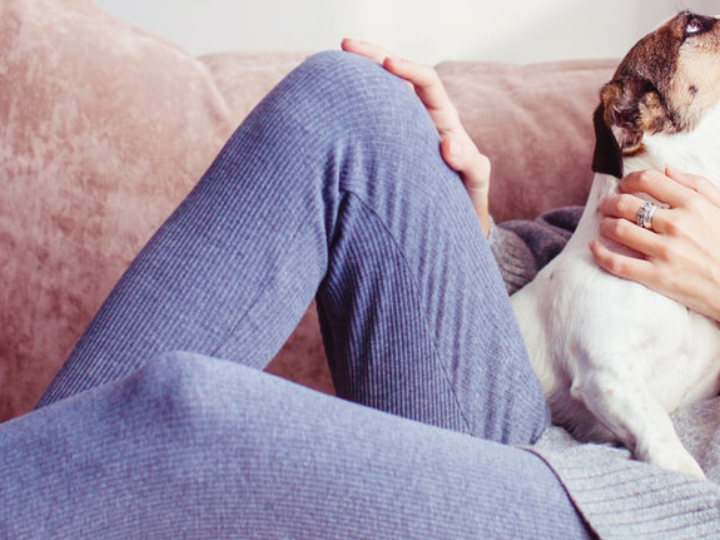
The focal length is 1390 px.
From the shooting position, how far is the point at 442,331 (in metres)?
1.24

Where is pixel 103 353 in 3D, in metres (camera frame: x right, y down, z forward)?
(-0.21, 0.07, 1.20)

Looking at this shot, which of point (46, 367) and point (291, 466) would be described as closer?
point (291, 466)

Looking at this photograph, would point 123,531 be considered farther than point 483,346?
No

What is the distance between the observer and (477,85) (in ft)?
5.88

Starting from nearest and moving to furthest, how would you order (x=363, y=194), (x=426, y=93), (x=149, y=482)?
(x=149, y=482) → (x=363, y=194) → (x=426, y=93)

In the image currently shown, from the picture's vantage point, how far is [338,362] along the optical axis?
1335 millimetres

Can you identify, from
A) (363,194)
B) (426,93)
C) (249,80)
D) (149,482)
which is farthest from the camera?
(249,80)

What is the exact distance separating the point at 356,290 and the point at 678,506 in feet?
1.18

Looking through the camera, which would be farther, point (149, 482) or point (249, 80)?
point (249, 80)

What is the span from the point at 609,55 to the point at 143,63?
0.97 metres

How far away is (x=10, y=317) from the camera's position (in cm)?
168

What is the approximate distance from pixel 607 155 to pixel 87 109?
62 cm

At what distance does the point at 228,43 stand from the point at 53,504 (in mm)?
1519

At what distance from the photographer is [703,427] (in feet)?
4.28

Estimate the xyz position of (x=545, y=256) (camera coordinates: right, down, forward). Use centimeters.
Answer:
(21, -2, 157)

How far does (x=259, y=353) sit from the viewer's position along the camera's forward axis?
4.06 ft

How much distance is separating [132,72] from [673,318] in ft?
2.44

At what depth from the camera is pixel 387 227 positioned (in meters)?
1.25

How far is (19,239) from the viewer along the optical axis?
1.67m

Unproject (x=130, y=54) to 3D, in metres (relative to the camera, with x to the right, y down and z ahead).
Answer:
(-0.28, -0.26, 1.72)

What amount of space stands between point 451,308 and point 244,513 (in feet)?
1.04

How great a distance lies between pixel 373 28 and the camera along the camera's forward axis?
2398mm
